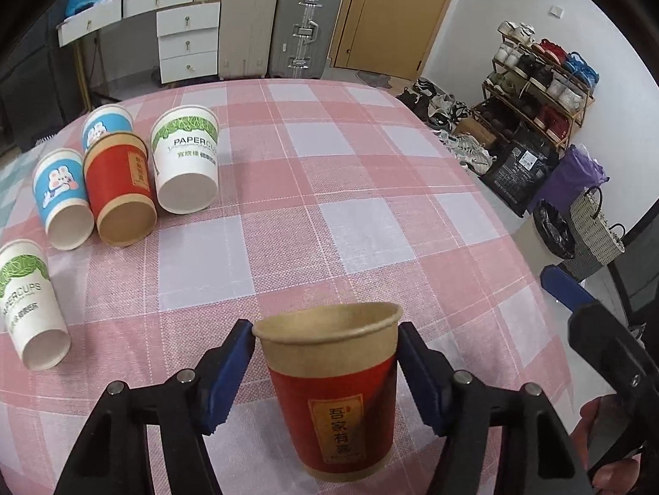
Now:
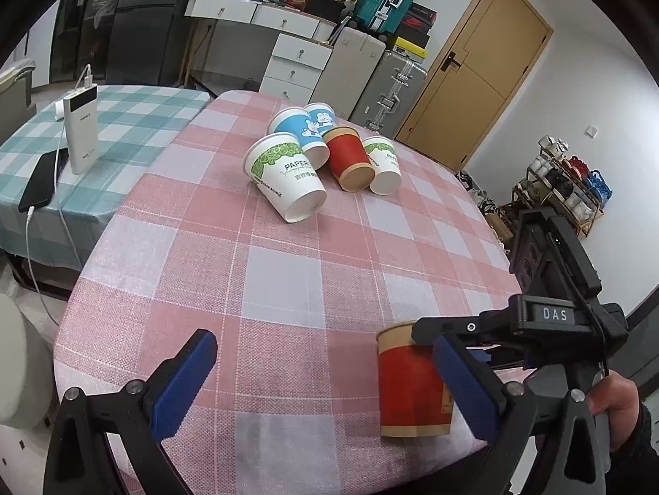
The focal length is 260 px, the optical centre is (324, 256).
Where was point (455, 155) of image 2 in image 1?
[408, 64]
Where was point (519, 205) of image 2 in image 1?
[495, 103]
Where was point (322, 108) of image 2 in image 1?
[97, 116]
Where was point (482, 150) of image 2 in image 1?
[436, 51]
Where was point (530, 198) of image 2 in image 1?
[505, 92]
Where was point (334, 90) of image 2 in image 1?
[240, 40]
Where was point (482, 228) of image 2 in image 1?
[439, 167]
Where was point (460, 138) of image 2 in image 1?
[408, 45]
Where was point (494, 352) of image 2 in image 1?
out of view
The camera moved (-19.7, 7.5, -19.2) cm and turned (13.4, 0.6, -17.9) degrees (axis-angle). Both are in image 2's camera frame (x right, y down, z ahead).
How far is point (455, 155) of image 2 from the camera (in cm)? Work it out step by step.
Match in image 1: (408, 64)
Lens distortion: too large to triangulate
Depth by eye ≈ 241.6 cm
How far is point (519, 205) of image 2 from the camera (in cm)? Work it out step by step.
Match in image 1: (495, 103)
Lens distortion: too large to triangulate
Depth by eye ≈ 166.4 cm
